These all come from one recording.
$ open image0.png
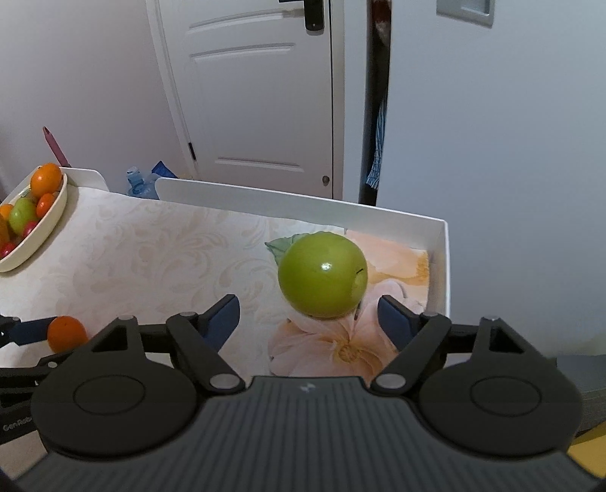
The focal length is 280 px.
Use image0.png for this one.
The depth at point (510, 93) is 161 mm.
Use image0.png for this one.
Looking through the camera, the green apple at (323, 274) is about 152 mm away.
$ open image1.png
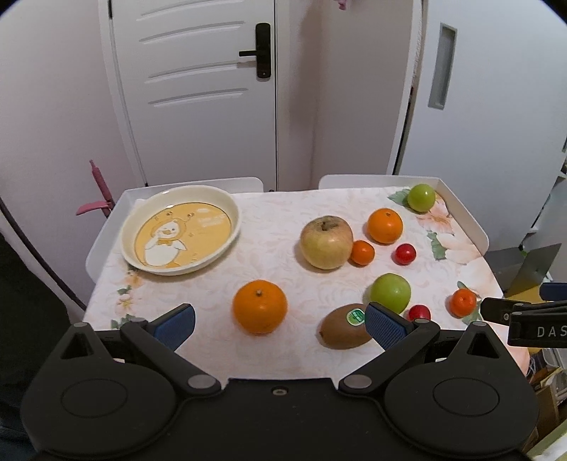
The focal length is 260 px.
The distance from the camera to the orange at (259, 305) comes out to 266 mm.
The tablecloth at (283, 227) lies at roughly 417 mm from the camera.
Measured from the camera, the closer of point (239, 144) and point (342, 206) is point (342, 206).
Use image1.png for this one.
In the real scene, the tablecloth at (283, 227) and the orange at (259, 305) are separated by 178 mm, point to point.
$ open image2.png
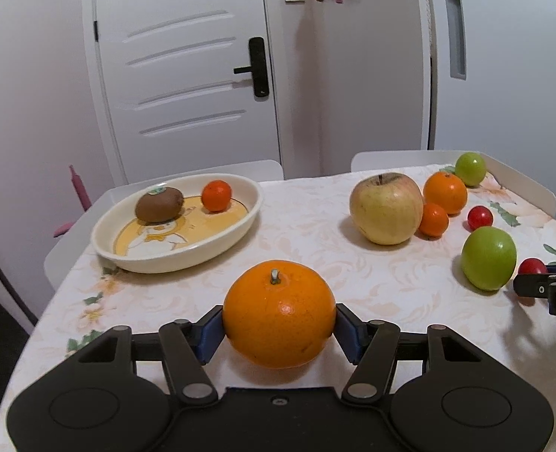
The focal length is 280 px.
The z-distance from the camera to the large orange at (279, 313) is 115 mm.
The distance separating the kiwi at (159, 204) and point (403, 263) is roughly 264 mm.
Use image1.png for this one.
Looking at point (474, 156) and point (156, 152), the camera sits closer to point (474, 156).
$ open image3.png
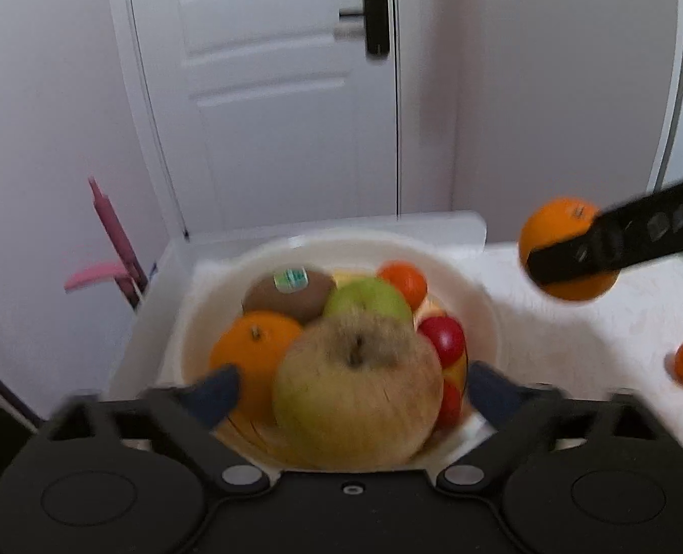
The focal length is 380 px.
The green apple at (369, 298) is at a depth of 204 mm.
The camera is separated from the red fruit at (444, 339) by 211 mm.
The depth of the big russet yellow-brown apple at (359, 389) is 124 mm.
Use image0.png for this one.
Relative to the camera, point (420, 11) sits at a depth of 145 mm.
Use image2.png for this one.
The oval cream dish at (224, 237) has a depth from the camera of 231 mm.
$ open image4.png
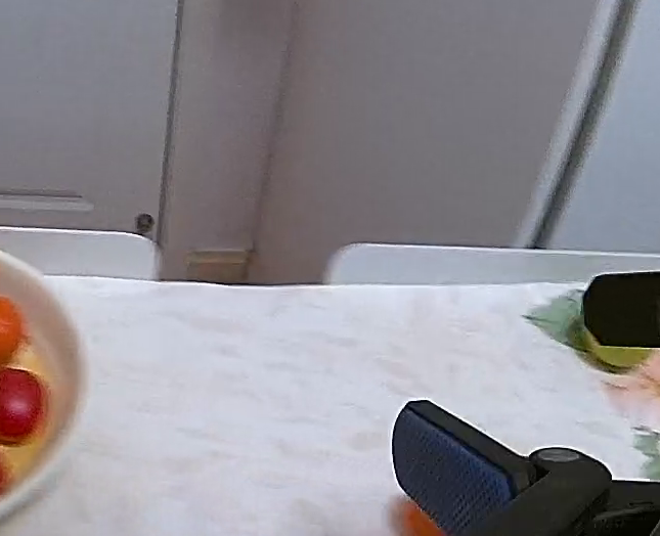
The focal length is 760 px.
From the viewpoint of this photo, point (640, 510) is 94 mm away.
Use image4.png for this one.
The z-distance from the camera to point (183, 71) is 1255 mm.
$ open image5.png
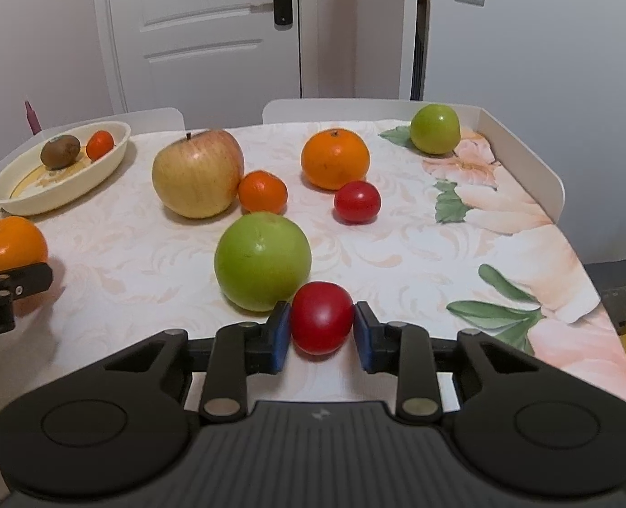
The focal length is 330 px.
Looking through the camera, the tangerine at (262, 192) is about 233 mm away.
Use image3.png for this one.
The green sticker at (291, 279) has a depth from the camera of 239 mm.
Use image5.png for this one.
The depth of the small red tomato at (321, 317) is 131 mm.
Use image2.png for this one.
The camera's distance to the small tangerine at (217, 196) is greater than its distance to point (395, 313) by 138 mm.
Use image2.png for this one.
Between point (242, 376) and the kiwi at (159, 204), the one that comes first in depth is point (242, 376).
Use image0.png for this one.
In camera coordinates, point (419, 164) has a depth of 238 mm.
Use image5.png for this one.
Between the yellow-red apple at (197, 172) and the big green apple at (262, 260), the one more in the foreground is the big green apple.
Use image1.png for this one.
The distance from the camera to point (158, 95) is 1014 mm.
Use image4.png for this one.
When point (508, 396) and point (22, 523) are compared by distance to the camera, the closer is point (22, 523).
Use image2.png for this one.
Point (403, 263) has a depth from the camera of 224 mm.
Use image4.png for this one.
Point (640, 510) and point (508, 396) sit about 349 mm from each other.
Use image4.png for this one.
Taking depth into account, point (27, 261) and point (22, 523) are 163 mm apart.
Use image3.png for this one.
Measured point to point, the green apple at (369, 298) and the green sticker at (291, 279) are 60 mm apart.
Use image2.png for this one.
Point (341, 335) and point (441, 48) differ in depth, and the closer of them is point (341, 335).
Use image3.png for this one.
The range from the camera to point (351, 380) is 127 mm.
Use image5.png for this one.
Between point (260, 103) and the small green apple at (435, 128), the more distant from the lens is point (260, 103).
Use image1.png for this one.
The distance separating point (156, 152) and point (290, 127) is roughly 708 mm.
